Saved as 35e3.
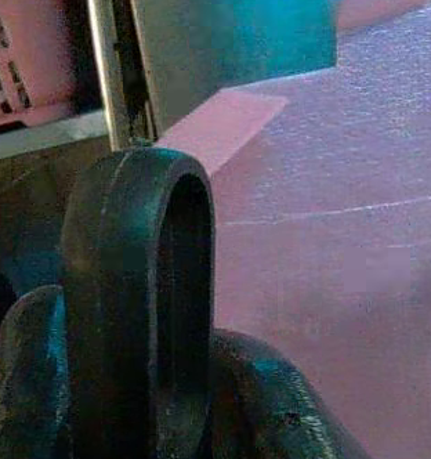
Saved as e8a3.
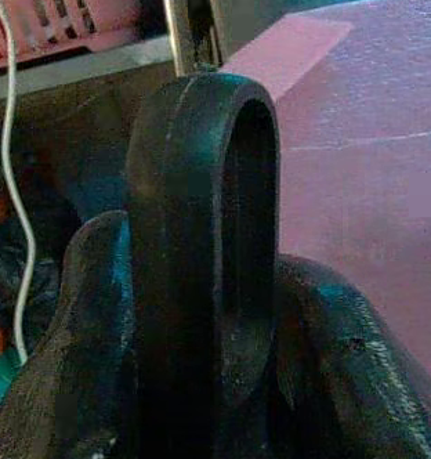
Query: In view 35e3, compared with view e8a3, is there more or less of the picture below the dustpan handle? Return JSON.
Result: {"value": "less"}
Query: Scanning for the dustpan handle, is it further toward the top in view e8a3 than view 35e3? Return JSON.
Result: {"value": "yes"}
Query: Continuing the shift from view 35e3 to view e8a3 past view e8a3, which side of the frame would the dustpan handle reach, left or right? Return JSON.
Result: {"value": "right"}
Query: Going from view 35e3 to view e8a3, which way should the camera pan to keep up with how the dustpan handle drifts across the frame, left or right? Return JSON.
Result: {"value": "right"}
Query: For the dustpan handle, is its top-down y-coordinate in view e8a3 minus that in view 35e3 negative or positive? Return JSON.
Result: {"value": "negative"}
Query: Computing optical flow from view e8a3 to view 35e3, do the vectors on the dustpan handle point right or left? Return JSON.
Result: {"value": "left"}
